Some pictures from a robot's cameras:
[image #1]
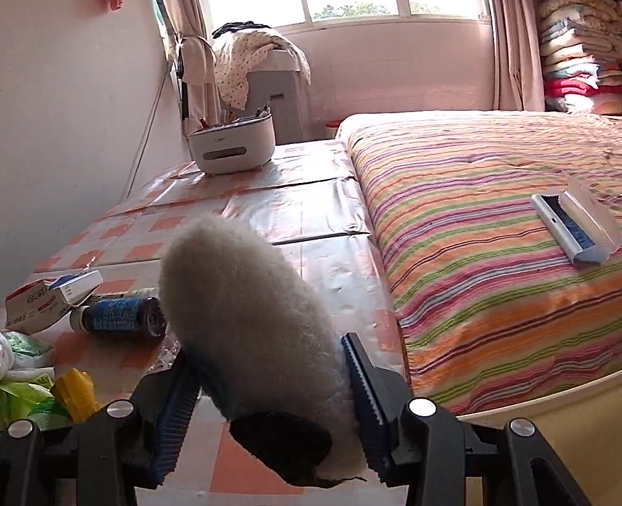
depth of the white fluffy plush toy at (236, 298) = 9.0 cm
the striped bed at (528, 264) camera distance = 32.1 cm
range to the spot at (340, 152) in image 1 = 86.2 cm
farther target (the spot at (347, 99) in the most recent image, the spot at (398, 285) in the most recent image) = the spot at (347, 99) in the most recent image
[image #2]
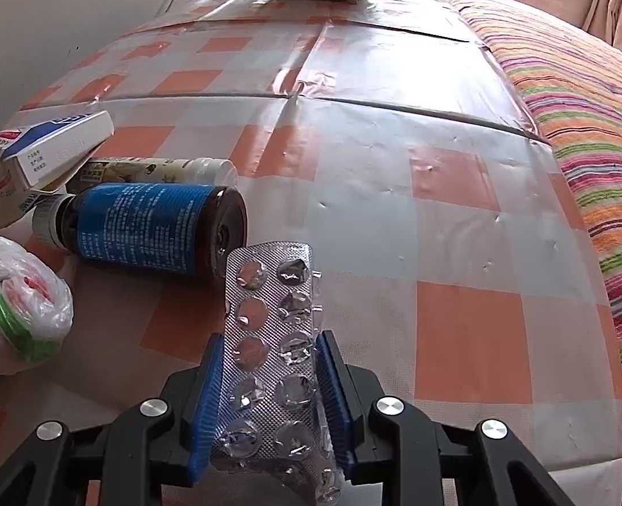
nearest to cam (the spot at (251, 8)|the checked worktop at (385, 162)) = the checked worktop at (385, 162)
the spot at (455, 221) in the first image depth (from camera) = 43.4 cm
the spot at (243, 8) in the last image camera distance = 48.1 cm
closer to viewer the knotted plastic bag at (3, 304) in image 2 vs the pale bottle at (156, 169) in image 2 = the knotted plastic bag
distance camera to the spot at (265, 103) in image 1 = 203.2 cm
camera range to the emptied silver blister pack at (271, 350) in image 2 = 11.0 cm
